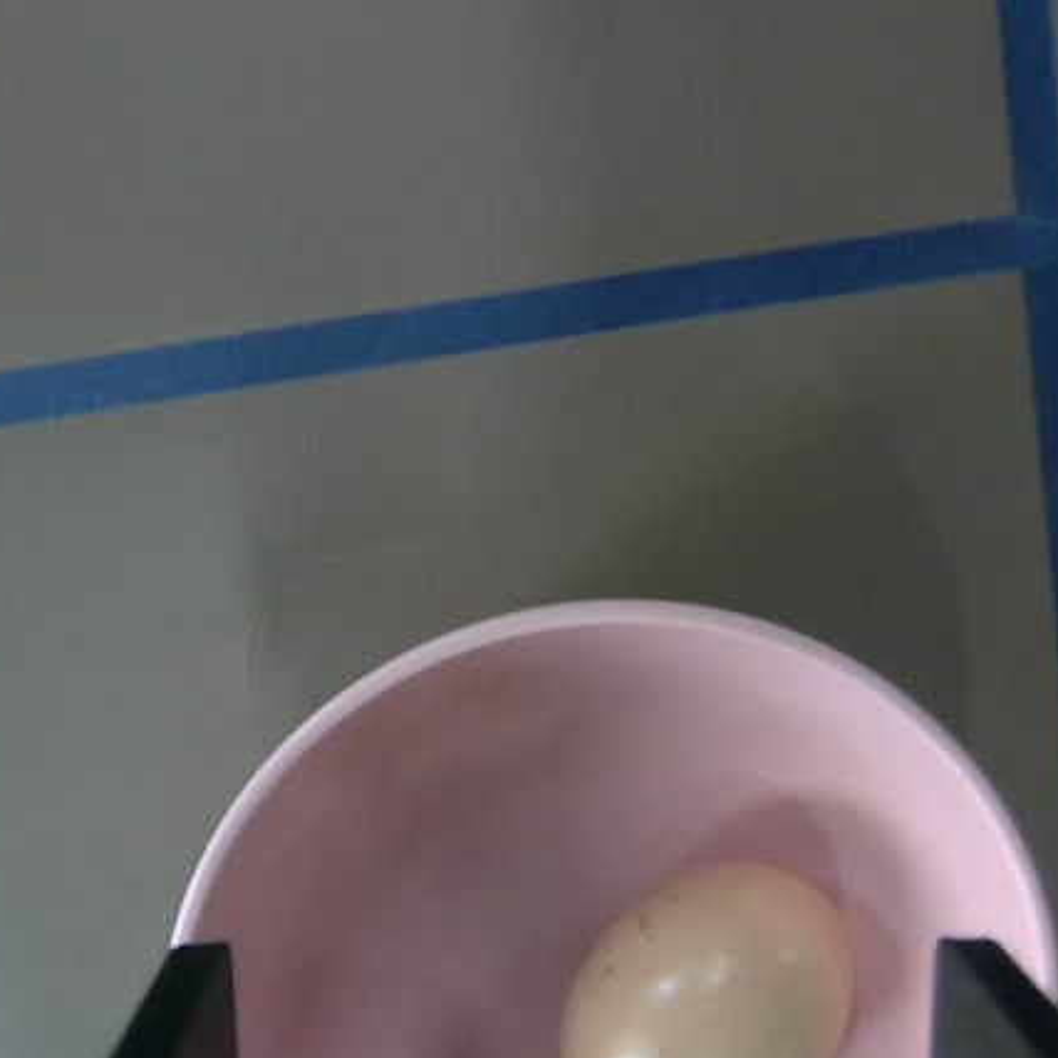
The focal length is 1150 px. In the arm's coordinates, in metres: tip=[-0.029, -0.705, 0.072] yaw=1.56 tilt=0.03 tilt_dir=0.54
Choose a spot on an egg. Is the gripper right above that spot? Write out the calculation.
Egg: at (709, 999)
Going straight down, the gripper lands at: (549, 830)
Offset right in the picture ≈ 0.025 m
Offset up in the picture ≈ -0.021 m
Picture right, in the arm's axes = (cos(yaw), sin(yaw)) = (cos(1.56), sin(1.56)) = (0.011, 1.000)
Picture up, in the arm's axes = (-sin(yaw), cos(yaw)) = (-1.000, 0.011)
Move = offset right × picture right + offset up × picture up = 0.025 × (0.011, 1.000) + (-0.021) × (-1.000, 0.011) = (0.021, 0.025) m
Target = tip + move = (-0.029, -0.705) + (0.021, 0.025) = (-0.008, -0.680) m
Distance to move = √(0.021² + 0.025²) = 0.033 m
Lined up (within 0.02 m)? 0.033 ≥ 0.02, so no
